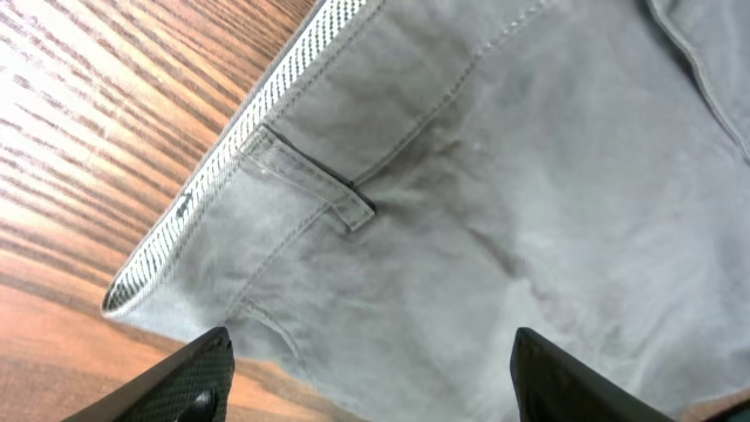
Find a grey cloth and give the pixel.

(492, 176)

